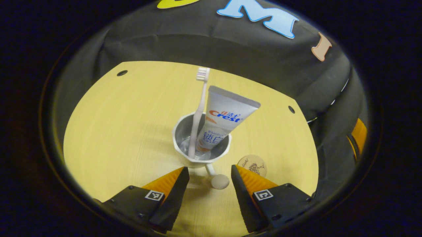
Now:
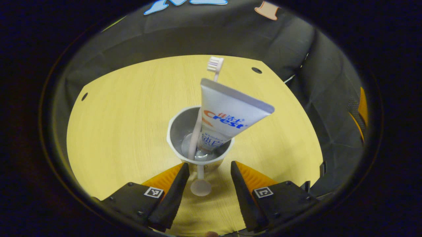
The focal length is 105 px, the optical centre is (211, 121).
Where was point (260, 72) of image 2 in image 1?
[293, 112]
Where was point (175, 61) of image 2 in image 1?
[232, 80]
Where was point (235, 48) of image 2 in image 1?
[280, 83]
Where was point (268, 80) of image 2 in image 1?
[298, 120]
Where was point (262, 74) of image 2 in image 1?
[295, 114]
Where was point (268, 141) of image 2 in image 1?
[290, 169]
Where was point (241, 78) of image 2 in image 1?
[281, 114]
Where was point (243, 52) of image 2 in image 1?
[284, 88]
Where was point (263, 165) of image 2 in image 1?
hidden
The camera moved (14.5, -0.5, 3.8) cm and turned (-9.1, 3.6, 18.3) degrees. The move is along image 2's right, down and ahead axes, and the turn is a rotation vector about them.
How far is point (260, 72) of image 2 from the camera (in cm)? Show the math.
In image 1: (293, 112)
Lens distortion: too large to triangulate
Estimated depth ≈ 42.8 cm
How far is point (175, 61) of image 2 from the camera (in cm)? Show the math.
In image 1: (232, 80)
Lens distortion: too large to triangulate
Estimated depth ≈ 37.1 cm
